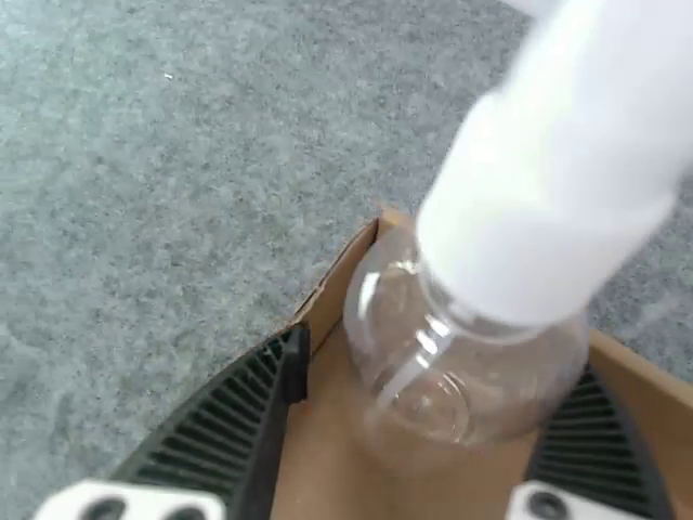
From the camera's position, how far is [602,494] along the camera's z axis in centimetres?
7.8

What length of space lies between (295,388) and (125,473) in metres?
0.047

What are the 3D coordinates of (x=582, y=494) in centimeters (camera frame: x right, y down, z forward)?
(3.6, 3.7, 7.7)

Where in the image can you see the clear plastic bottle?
(466, 369)

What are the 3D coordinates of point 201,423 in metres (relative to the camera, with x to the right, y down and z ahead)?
(-0.029, 0.030, 0.091)

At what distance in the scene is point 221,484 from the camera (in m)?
0.084

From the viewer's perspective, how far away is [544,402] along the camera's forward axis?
98 millimetres

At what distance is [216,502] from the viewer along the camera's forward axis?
7.9cm

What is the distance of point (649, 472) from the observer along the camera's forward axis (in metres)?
0.082

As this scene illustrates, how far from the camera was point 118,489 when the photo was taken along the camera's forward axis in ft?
0.243

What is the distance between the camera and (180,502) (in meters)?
0.075

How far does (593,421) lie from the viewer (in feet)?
0.299

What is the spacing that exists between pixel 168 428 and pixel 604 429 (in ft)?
0.259
